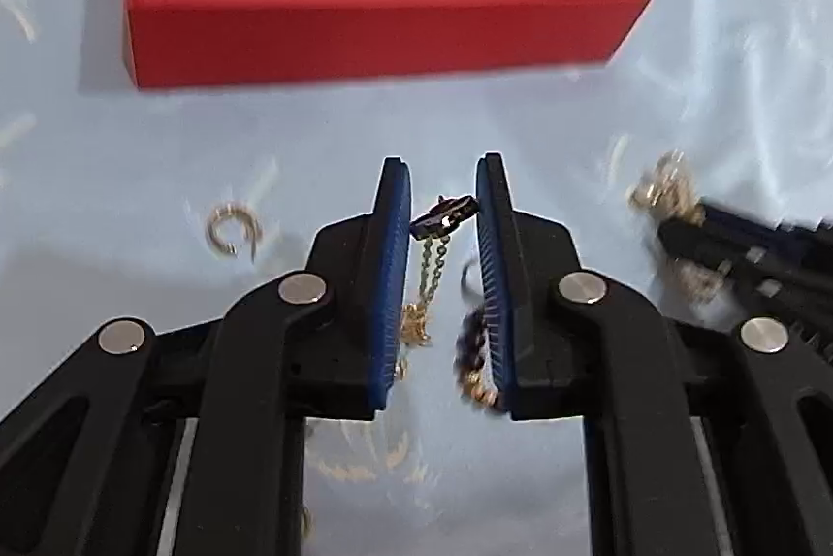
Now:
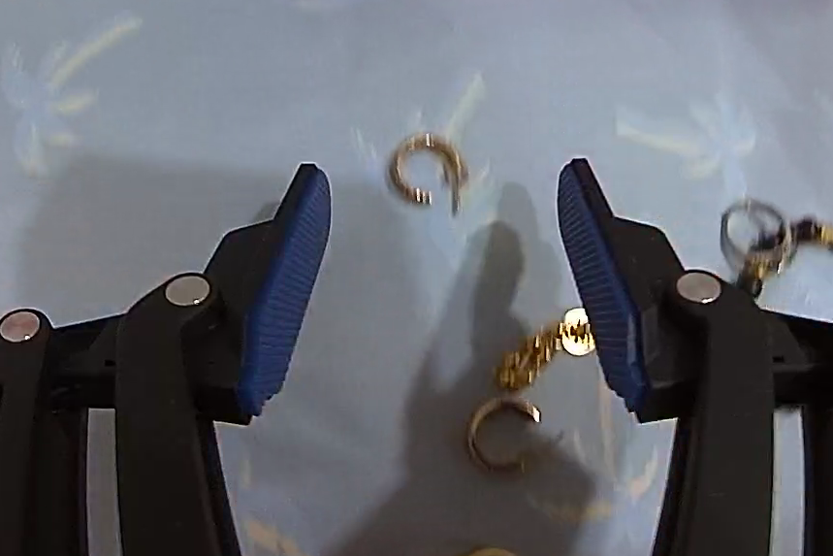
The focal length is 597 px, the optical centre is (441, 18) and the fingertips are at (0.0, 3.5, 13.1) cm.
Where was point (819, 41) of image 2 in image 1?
[581, 123]
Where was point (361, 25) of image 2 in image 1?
[191, 125]
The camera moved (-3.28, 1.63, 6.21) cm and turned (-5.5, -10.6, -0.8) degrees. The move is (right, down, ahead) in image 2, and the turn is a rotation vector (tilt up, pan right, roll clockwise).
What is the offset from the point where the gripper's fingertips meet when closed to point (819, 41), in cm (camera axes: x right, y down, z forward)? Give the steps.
Same point in image 1: (581, 123)
Lens distortion: too large to triangulate
Depth by eye ~ 20.5 cm
Right of the camera ~ 15.2 cm
Down from the camera ~ 0.9 cm
From the fingertips = (right, down, depth) - fingertips = (15.2, 0.9, 20.5) - (0.0, 3.5, 13.1) = (15.2, -2.6, 7.4) cm
Is that point where the fingertips would close? no
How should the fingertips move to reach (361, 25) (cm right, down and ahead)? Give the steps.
Same point in image 1: (191, 125)
Lens distortion: too large to triangulate
Depth by eye ~ 17.1 cm
Right of the camera = (x - centre x) * depth / focal length = (361 - 441) * 17.1 / 597 = -2.3 cm
Down from the camera = (y - centre y) * depth / focal length = (25 - 18) * 17.1 / 597 = 0.2 cm
From the fingertips = (right, down, depth) - fingertips = (-2.3, 0.2, 17.1) - (0.0, 3.5, 13.1) = (-2.3, -3.3, 4.0) cm
Is that point where the fingertips would close? no
